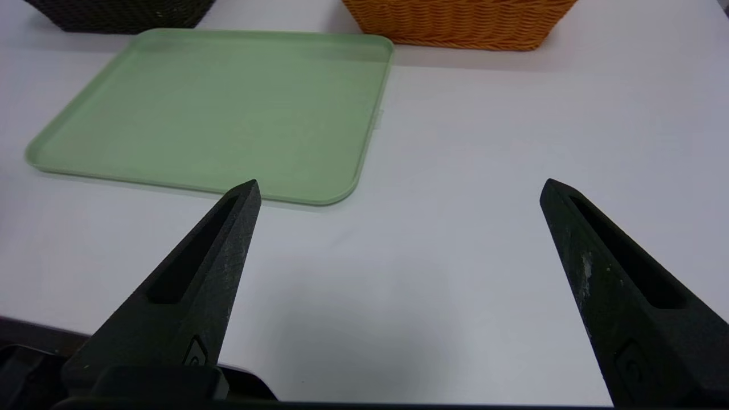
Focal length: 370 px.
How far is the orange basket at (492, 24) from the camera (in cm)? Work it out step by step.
True span ~ 22.6 cm
Opposite edges: (359, 25), (554, 25)
Apparent span = 554 - 359 = 195 px
Distance from the camera = focal length * true span / apparent span = 370 * 22.6 / 195 = 42.9 cm
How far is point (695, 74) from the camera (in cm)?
40.1
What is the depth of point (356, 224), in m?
0.328
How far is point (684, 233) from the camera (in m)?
0.296
